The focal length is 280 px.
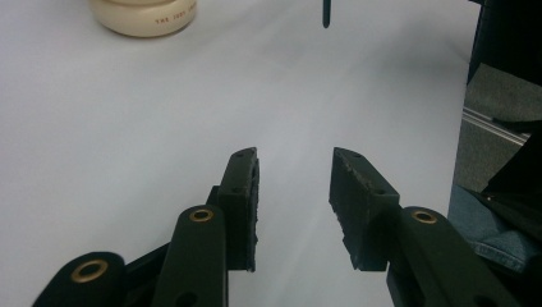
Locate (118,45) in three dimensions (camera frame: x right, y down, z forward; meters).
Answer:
(-0.147, -0.104, 0.264)

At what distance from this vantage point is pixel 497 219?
322 millimetres

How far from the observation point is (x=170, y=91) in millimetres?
240

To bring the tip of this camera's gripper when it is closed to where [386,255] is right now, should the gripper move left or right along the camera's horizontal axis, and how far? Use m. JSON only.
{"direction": "right", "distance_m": 0.022}

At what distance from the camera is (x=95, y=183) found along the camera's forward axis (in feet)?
0.611

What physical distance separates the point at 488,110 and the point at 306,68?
4.325 ft

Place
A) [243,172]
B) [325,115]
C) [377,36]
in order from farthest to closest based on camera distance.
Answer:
1. [377,36]
2. [325,115]
3. [243,172]

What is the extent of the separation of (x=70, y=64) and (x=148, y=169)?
0.136m

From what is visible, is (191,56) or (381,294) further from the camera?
(191,56)

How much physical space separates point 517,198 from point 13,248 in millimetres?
522

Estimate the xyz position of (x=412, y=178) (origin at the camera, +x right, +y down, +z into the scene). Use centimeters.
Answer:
(11.2, 2.0, 22.0)

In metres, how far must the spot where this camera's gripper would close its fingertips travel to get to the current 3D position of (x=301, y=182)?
0.095

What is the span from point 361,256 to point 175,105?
199 mm

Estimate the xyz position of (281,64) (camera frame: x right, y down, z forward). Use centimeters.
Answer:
(1.1, -8.9, 27.7)

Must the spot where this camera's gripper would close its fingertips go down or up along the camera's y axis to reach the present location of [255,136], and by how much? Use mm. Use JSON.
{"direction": "up", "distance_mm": 22}

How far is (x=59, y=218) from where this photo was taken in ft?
0.561

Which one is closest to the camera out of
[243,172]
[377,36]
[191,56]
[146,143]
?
[243,172]

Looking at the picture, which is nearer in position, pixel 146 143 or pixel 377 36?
pixel 146 143

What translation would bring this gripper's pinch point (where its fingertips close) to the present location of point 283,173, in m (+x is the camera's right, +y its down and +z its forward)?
(-0.001, 0.007, 0.095)

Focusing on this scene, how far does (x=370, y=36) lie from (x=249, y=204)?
313mm

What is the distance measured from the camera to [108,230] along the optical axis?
6.71 inches

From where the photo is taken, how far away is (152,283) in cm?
6.4

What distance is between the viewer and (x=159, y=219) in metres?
0.178

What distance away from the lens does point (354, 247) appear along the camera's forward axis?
8.1cm

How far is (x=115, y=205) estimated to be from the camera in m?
0.180

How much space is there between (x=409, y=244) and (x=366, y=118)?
0.202m

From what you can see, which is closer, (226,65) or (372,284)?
(372,284)
